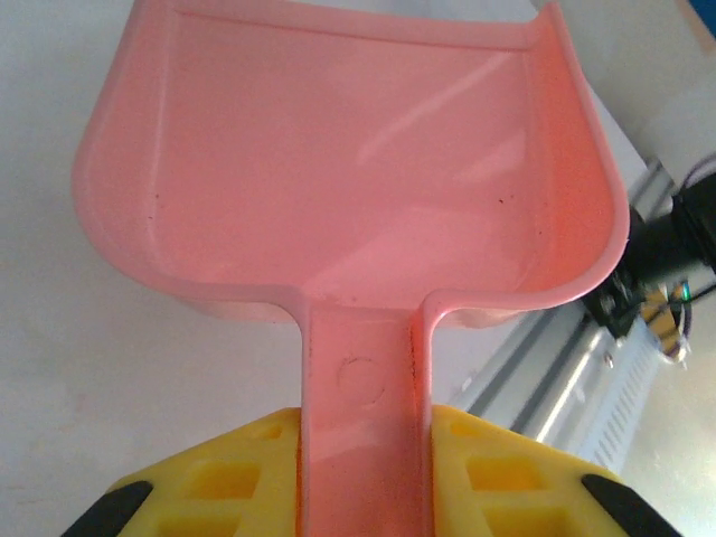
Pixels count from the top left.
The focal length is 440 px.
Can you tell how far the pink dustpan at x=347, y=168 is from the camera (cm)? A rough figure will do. About 15 cm
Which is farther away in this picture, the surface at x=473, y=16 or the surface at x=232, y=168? The surface at x=473, y=16
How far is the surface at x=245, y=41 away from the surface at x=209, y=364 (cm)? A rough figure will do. About 13 cm
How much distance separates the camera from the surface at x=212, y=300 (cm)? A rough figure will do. About 9 cm
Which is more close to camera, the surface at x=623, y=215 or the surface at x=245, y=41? The surface at x=623, y=215
